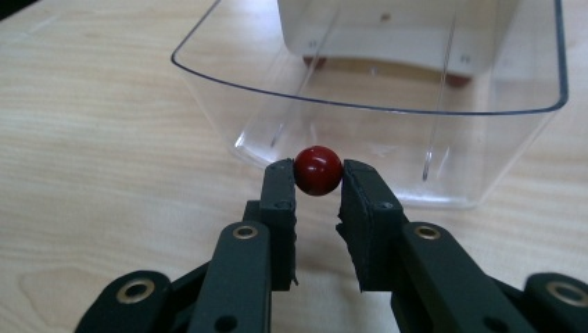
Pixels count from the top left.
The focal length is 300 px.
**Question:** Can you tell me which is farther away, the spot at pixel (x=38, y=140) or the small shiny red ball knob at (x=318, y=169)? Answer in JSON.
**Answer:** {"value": "spot at pixel (x=38, y=140)"}

